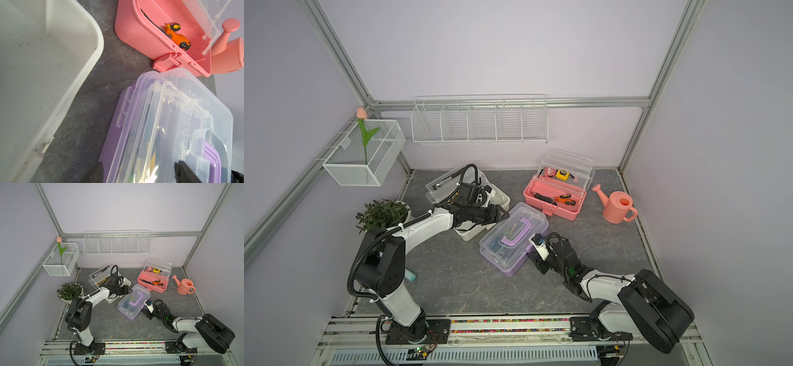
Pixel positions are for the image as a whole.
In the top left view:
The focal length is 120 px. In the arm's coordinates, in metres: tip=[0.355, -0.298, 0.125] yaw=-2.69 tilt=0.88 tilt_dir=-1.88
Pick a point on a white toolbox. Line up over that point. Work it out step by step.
White toolbox: pixel (23, 71)
Going straight down, the gripper lands at: (91, 145)
Error right in the picture ≈ -0.082 m
Error up in the picture ≈ 0.088 m
Picture right, in the arm's axes = (cos(yaw), sin(yaw)) = (cos(-2.69), sin(-2.69)) = (-0.900, -0.436)
Picture up, in the arm's axes = (-sin(yaw), cos(yaw)) = (0.436, -0.900)
Move = error right × picture right + error up × picture up = -0.082 × (-0.900, -0.436) + 0.088 × (0.436, -0.900) = (0.112, -0.043) m
Target = tip + move = (0.355, -0.298) + (0.112, -0.043) = (0.467, -0.341) m
Length of the move = √(0.112² + (-0.043)²) = 0.120 m
Already lined up (within 0.02 m)? 0.120 ≥ 0.02, so no
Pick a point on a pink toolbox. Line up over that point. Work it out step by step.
Pink toolbox: pixel (140, 35)
Going straight down, the gripper lands at: (91, 145)
Error right in the picture ≈ 0.056 m
Error up in the picture ≈ 0.165 m
Picture right, in the arm's axes = (cos(yaw), sin(yaw)) = (cos(-2.69), sin(-2.69)) = (-0.900, -0.436)
Picture up, in the arm's axes = (-sin(yaw), cos(yaw)) = (0.436, -0.900)
Move = error right × picture right + error up × picture up = 0.056 × (-0.900, -0.436) + 0.165 × (0.436, -0.900) = (0.022, -0.173) m
Target = tip + move = (0.355, -0.298) + (0.022, -0.173) = (0.377, -0.471) m
Length of the move = √(0.022² + (-0.173)²) = 0.174 m
Already lined up (within 0.02 m)? 0.174 ≥ 0.02, so no
